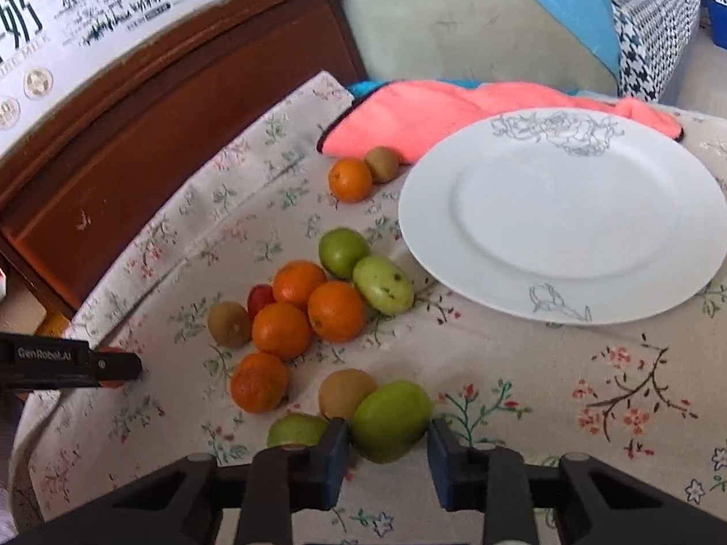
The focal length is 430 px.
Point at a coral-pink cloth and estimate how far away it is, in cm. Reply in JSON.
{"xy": [406, 116], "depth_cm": 32.0}
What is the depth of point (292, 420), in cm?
17.0
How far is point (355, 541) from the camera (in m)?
0.162
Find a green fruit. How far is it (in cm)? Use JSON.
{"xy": [389, 422], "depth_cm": 13.9}
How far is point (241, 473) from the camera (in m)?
0.088
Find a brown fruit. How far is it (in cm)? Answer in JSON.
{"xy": [230, 321], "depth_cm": 23.7}
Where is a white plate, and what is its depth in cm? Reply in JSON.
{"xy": [574, 217], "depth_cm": 22.7}
